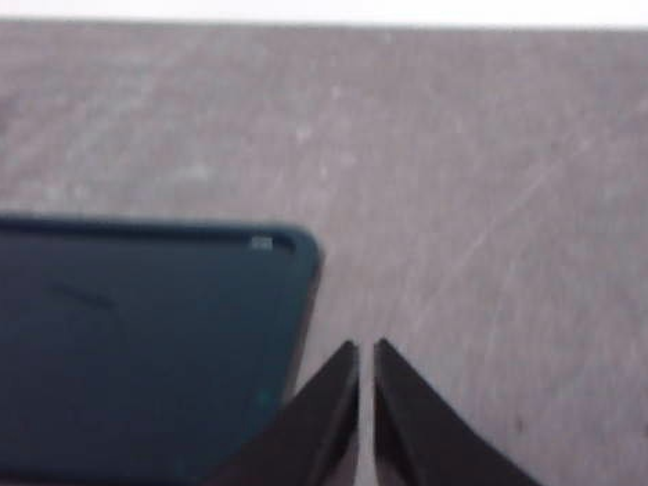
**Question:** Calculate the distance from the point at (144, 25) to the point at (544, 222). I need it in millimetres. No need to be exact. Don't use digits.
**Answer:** five hundred twenty-five millimetres

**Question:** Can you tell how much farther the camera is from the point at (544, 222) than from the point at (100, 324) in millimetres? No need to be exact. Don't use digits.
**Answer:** fifty-five millimetres

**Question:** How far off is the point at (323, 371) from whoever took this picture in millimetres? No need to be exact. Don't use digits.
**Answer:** one hundred six millimetres

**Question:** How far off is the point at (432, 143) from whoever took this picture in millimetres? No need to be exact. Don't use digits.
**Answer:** four hundred fifty-two millimetres

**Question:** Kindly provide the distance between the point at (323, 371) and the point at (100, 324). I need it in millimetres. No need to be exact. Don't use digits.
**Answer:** two hundred thirty-one millimetres

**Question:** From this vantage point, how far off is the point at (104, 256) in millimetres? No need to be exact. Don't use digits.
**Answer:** three hundred fifty-four millimetres

